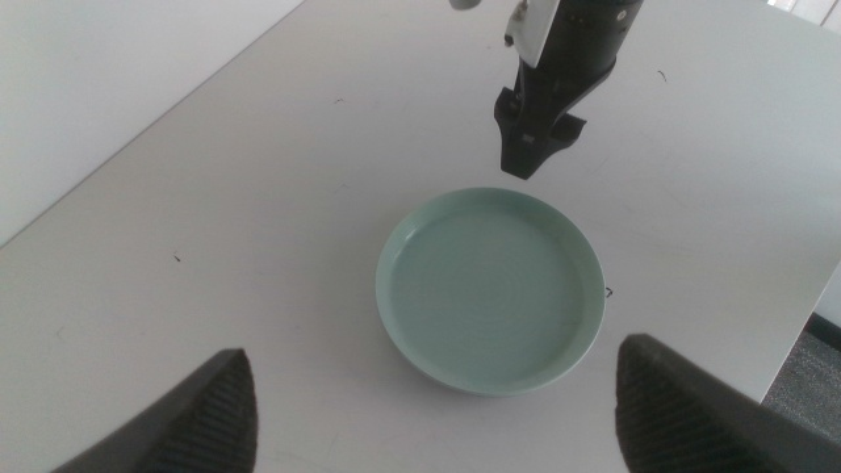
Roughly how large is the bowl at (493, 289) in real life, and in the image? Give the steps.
True size ≈ 18.6 cm
Opposite edges: (376, 292), (605, 292)
Size in pixels = 605 - 376 = 229 px
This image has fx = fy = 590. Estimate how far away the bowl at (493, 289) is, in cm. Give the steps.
Distance from the camera = focal length · true size / size in pixels = 590 · 18.6 / 229 = 47.9 cm
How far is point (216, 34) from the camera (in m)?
0.644
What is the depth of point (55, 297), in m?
0.549
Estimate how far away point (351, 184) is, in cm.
59.5
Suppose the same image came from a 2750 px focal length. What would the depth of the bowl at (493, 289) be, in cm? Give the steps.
Distance from the camera = focal length · true size / size in pixels = 2750 · 18.6 / 229 = 223.4 cm
